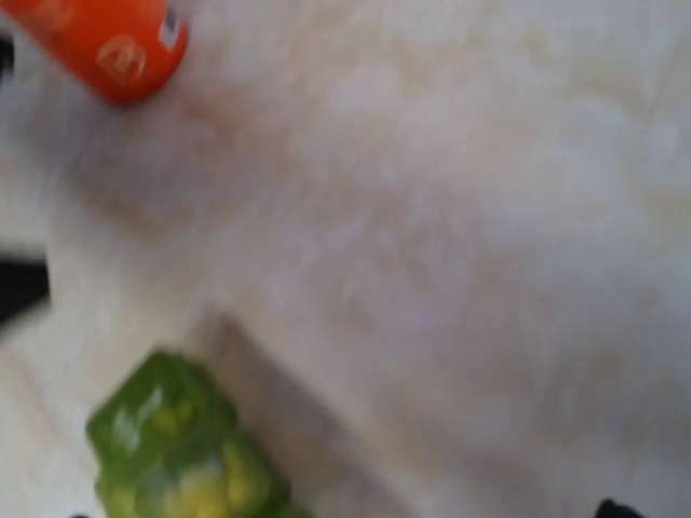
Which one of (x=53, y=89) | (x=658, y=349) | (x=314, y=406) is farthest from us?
(x=53, y=89)

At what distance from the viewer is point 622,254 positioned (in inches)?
5.87

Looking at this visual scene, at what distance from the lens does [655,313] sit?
141 mm

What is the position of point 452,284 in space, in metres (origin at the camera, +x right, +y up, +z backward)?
(0.034, -0.007, -0.163)

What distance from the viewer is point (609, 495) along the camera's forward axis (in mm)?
131

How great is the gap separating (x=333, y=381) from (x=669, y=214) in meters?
0.113

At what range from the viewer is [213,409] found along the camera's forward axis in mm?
151

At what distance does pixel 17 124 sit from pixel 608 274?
280 millimetres

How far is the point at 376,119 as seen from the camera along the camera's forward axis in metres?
0.189

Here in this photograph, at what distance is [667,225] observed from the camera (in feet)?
0.482

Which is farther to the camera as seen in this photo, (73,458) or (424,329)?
(73,458)

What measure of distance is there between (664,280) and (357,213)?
3.79 inches

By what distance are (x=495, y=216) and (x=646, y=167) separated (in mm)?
49

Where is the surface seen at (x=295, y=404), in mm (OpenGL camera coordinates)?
(-14, -45, -166)

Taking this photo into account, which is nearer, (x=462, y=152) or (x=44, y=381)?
(x=462, y=152)

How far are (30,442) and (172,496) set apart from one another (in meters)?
0.096

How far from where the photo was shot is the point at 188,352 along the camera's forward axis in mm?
184

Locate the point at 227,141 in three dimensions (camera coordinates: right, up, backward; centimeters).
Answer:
(-4.3, 4.5, -20.7)

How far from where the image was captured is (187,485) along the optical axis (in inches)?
5.42

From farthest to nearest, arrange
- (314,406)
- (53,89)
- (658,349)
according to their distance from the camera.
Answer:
(53,89) > (314,406) > (658,349)

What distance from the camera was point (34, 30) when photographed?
184mm

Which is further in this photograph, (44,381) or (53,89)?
(53,89)
